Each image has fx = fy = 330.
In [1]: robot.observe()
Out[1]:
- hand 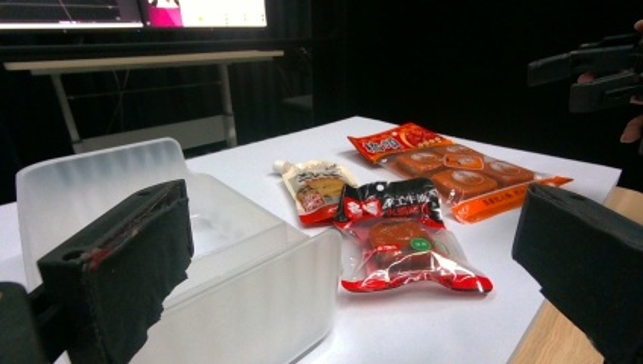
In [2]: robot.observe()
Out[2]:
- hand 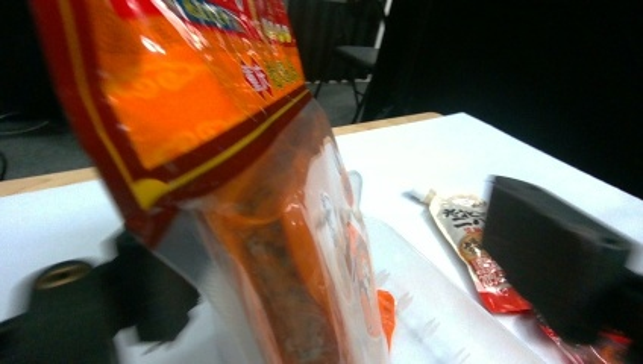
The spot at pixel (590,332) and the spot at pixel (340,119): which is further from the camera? The spot at pixel (340,119).
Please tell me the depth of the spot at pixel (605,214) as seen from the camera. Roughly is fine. 0.4 meters.
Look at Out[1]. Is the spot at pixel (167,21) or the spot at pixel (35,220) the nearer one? The spot at pixel (35,220).
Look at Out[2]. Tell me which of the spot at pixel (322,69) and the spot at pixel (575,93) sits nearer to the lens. The spot at pixel (575,93).
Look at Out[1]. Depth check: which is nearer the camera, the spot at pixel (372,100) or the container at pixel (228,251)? The container at pixel (228,251).
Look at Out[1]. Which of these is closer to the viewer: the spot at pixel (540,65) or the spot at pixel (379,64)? The spot at pixel (540,65).
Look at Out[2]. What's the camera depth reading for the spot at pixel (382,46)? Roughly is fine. 1.5 meters.
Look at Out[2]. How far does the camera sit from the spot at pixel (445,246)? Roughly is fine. 0.3 meters.
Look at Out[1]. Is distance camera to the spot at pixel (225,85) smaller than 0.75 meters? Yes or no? No.
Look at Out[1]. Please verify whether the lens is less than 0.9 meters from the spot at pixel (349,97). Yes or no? No.
